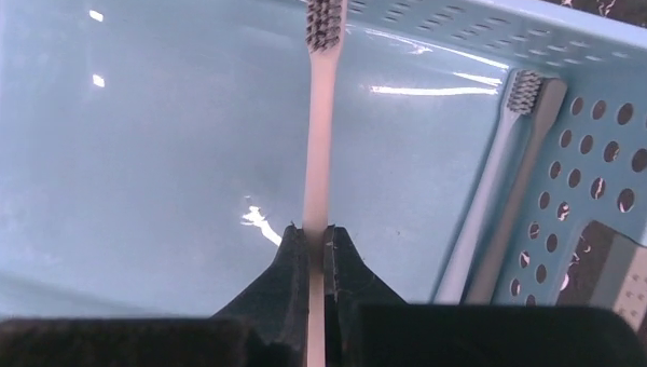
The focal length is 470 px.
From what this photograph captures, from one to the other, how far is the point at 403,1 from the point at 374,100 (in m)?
0.07

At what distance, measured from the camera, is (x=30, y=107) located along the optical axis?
225mm

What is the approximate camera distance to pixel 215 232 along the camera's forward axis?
24.0cm

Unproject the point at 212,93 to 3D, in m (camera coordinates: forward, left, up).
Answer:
(0.223, 0.053, 0.043)

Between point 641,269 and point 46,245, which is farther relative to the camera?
point 46,245

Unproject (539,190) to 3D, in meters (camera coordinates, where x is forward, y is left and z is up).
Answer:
(0.215, -0.100, -0.003)

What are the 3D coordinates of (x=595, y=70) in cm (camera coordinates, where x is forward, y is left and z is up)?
(18.2, -10.8, 4.5)

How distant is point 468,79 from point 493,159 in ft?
0.13

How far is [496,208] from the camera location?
0.759ft

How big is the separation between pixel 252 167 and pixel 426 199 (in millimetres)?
88

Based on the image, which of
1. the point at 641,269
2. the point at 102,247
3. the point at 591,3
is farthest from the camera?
the point at 102,247

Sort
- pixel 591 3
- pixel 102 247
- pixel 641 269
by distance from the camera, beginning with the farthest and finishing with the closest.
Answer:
pixel 102 247
pixel 591 3
pixel 641 269

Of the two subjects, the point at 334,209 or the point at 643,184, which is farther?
the point at 334,209

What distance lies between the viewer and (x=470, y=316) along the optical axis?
0.03 m

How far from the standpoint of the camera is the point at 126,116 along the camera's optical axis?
0.742 ft

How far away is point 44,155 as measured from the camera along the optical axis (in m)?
0.23

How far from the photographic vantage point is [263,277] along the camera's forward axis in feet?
0.33

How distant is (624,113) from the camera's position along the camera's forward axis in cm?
17.1

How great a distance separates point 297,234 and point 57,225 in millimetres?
168

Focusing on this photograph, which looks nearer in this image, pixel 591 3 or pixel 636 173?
pixel 636 173

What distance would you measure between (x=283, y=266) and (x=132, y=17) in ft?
0.54

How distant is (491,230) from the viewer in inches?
9.22

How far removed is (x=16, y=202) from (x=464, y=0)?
0.23 m
